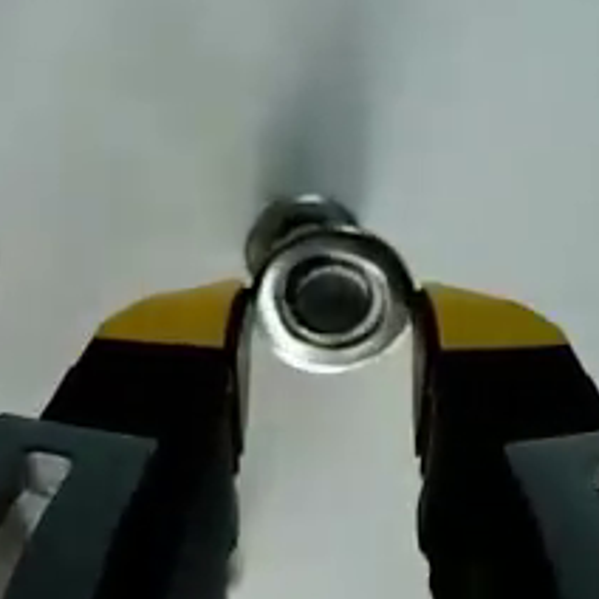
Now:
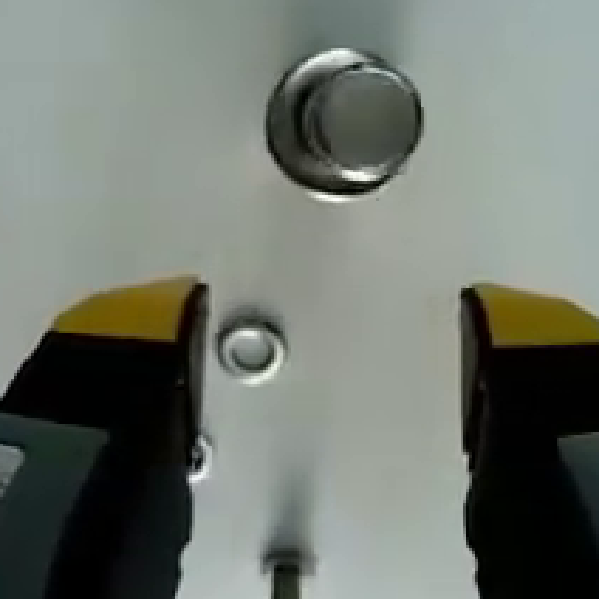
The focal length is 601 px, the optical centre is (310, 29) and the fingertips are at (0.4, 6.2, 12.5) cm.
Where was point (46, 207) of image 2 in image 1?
[48, 274]
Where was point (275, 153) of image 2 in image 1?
[250, 268]
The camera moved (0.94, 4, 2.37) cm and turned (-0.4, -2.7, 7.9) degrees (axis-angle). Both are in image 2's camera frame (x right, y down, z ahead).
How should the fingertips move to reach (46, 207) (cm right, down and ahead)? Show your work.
Same point in image 1: (48, 274)
Lens distortion: too large to triangulate
Estimated depth: about 15.0 cm
Right of the camera: about -7.3 cm
Down from the camera: about 5.0 cm
Offset = (right, down, depth) - fingertips = (-7.3, 5.0, 15.0) - (0.4, 6.2, 12.5) = (-7.7, -1.2, 2.5) cm
Between the fingers? no
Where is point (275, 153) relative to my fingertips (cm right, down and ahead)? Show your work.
Same point in image 1: (250, 268)
Lens distortion: too large to triangulate
Estimated depth: about 14.1 cm
Right of the camera = (x - centre x) * depth / focal length = (275 - 310) * 14.1 / 601 = -0.8 cm
Down from the camera = (y - centre y) * depth / focal length = (153 - 29) * 14.1 / 601 = 2.9 cm
Offset = (right, down, depth) - fingertips = (-0.8, 2.9, 14.1) - (0.4, 6.2, 12.5) = (-1.2, -3.3, 1.6) cm
Between the fingers? no
